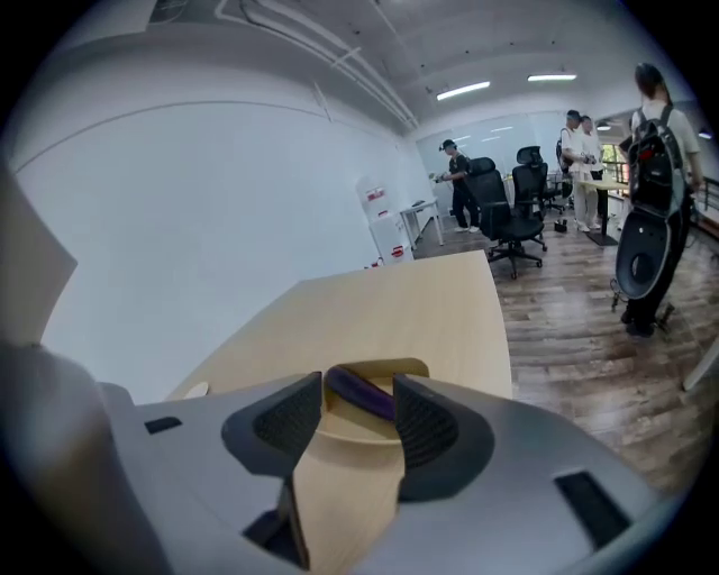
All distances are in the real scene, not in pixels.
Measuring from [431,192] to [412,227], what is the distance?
1.835 meters

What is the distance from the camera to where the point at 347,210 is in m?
1.513

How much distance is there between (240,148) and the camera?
28.06 inches

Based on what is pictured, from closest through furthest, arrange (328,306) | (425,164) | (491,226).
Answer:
(328,306) < (491,226) < (425,164)

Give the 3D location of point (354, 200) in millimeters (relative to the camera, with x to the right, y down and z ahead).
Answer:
(-55, -897, 1604)

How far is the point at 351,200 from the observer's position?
1.559m

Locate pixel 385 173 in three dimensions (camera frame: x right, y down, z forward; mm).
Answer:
(401, -1776, 2299)

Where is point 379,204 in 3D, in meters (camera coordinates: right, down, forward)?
(0.201, -0.874, 1.654)

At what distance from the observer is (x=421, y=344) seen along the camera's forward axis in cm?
29.1

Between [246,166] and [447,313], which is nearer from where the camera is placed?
[447,313]

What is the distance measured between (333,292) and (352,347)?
0.348 metres

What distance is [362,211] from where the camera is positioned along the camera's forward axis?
67.21 inches

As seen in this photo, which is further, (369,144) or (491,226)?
(369,144)

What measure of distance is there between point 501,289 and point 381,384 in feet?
5.168

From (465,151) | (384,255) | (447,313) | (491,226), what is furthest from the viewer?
(465,151)

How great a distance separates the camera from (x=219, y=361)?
1.670 feet

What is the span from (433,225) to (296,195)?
12.123ft

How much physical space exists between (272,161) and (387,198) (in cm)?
114.1

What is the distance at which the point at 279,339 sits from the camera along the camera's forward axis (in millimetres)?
502

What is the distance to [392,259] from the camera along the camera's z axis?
1.652 m

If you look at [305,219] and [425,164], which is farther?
[425,164]

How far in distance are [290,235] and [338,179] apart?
84.5cm

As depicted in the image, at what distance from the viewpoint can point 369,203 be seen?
1671 mm
